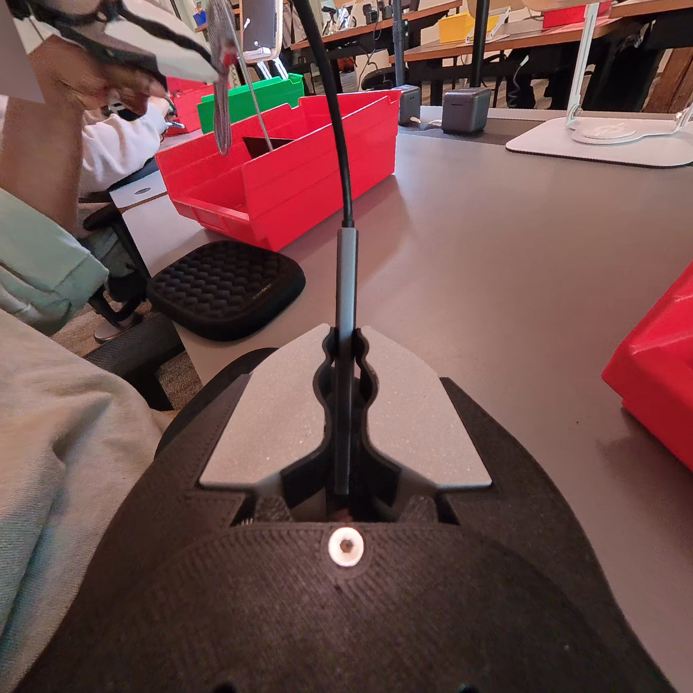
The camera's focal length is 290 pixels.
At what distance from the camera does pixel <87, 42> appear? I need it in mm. around 256 millimetres
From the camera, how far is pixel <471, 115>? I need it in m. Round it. around 0.52 metres
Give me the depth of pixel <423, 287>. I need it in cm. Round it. around 28 centimetres
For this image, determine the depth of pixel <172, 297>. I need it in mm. around 299 millimetres
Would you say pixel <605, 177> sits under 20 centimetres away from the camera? no
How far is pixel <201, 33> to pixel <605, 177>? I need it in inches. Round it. around 210 inches
